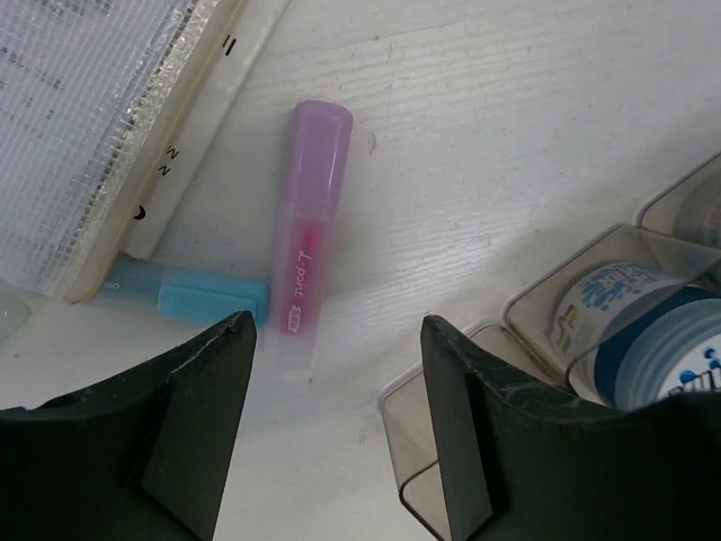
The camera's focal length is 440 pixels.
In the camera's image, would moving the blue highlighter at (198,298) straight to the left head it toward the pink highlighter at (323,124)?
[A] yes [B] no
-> [B] no
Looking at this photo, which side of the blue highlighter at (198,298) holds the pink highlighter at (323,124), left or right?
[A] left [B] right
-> [B] right
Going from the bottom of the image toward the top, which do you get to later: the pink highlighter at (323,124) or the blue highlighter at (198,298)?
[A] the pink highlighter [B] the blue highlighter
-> [A] the pink highlighter
